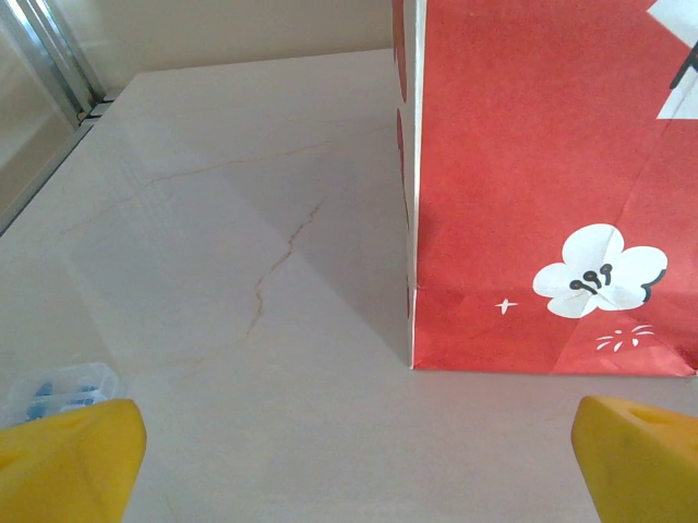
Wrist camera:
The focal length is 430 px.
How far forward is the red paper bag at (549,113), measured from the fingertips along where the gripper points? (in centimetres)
Close to 2.8 centimetres.
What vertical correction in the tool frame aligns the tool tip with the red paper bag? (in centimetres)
Estimate: 6.1 centimetres up.
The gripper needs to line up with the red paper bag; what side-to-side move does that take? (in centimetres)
Roughly 4.1 centimetres right for the red paper bag.
